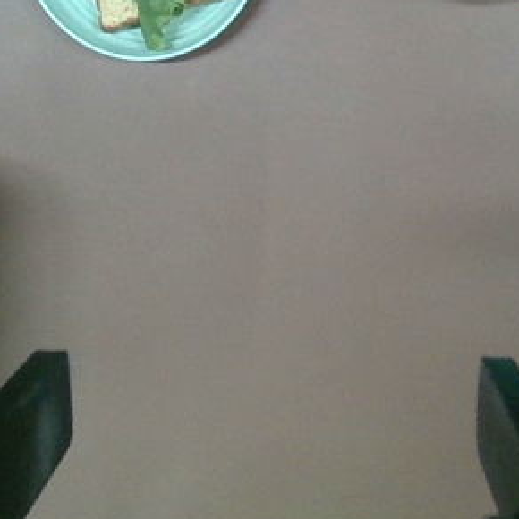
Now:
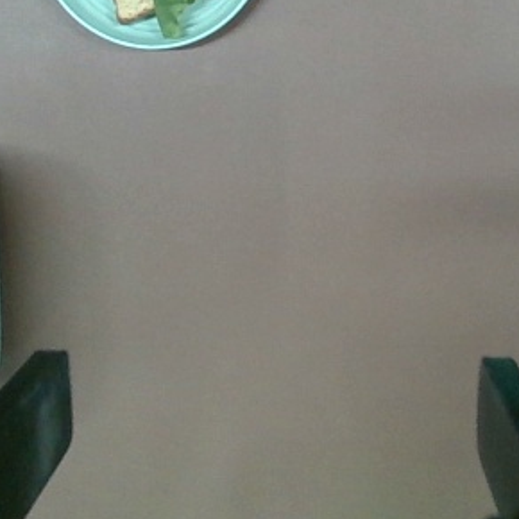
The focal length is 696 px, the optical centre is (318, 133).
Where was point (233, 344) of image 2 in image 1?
[200, 375]
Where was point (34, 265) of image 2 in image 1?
[0, 276]
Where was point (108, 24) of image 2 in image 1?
[90, 31]
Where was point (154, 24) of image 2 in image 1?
[138, 34]
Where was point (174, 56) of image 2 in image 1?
[158, 68]
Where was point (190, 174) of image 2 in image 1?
[167, 193]
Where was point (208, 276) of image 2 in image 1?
[178, 301]
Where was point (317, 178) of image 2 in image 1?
[299, 207]
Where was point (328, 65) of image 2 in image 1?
[318, 89]
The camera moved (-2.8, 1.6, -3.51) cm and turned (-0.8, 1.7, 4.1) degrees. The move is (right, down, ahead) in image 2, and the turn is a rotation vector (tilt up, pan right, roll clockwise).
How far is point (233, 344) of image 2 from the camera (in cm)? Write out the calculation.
Same point in image 1: (200, 375)
Lens distortion: small
Without the rotation = (200, 375) rotated by (0.8, -1.7, -4.1) degrees = (197, 374)
Disparity in x = 197 − 233 = -36 px
Pixels from centre = 197 − 318 = -121 px
Depth = (focal length × move right − pixels from centre × move ahead) ÷ disparity = (696 × (-2.8) − (-121) × (-3.51)) ÷ (-36) = (-1948.8 − 424.71) ÷ (-36) = -2373.51 ÷ (-36) = 65.9 cm
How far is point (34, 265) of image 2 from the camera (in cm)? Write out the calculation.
Same point in image 1: (0, 276)
Lens distortion: small
Without the rotation = (0, 276) rotated by (0.8, -1.7, -4.1) degrees = (-13, 291)
Disparity in x = -13 − 34 = -47 px
Pixels from centre = -13 − 318 = -331 px
Depth = (focal length × move right − pixels from centre × move ahead) ÷ disparity = (696 × (-2.8) − (-331) × (-3.51)) ÷ (-47) = (-1948.8 − 1161.81) ÷ (-47) = -3110.61 ÷ (-47) = 66.2 cm
